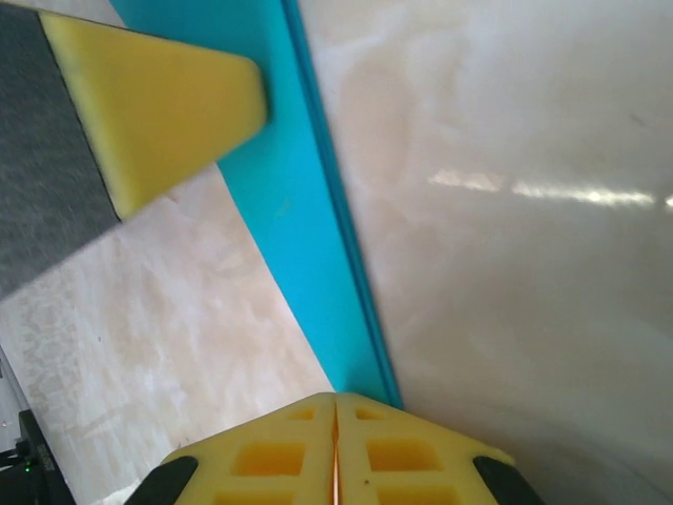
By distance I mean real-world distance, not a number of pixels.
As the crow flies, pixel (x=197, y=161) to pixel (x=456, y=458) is 6.9 centimeters.
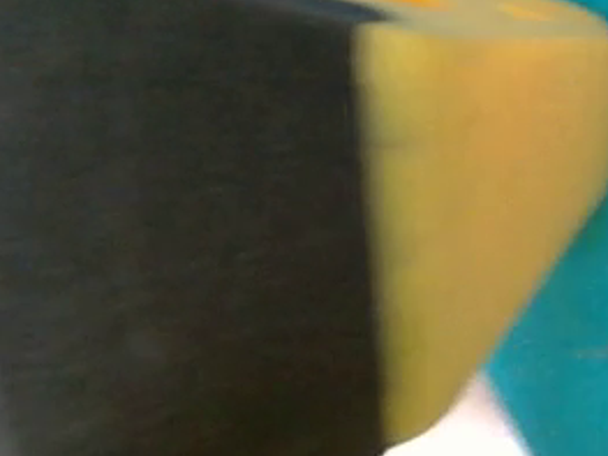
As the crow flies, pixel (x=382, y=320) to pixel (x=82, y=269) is 2.2 centimeters.
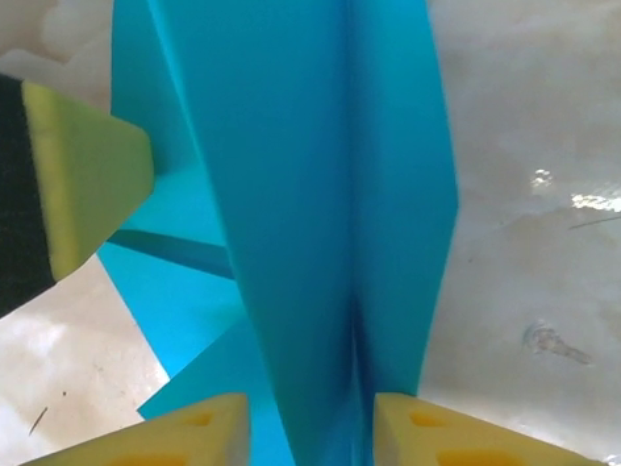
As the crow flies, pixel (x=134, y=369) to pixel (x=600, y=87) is 13.0 centimeters.
